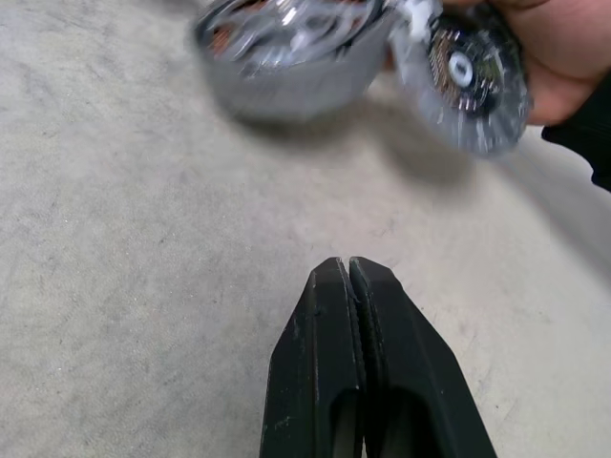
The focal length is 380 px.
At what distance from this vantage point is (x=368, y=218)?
7.41 inches

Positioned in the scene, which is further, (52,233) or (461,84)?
(461,84)

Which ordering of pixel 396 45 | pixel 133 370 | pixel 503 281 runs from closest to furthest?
pixel 133 370
pixel 396 45
pixel 503 281

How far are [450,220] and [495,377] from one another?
0.085 metres

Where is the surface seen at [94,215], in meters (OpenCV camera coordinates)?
(-0.073, -0.005, 0.132)

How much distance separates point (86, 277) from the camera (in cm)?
12.3

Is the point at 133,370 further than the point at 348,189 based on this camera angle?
No

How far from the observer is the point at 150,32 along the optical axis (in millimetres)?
174

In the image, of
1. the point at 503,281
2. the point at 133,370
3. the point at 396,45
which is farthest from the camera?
the point at 503,281

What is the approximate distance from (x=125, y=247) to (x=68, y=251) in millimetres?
17

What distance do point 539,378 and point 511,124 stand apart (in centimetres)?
13.4

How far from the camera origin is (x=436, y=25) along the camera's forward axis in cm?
15.6

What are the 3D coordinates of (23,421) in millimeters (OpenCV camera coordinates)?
(-74, 52, 100)

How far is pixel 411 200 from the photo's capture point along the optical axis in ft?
0.683

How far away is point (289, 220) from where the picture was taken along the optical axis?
16.6 centimetres

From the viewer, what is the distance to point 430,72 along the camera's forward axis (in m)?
0.158

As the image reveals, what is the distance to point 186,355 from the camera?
126 millimetres

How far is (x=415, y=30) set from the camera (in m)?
0.153

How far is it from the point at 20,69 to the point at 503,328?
0.825ft

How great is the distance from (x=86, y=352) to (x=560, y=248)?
288 millimetres

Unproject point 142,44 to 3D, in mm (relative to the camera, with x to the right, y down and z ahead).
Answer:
(-72, -84, 170)

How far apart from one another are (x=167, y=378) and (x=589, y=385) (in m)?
0.231

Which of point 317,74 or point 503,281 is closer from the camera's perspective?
point 317,74
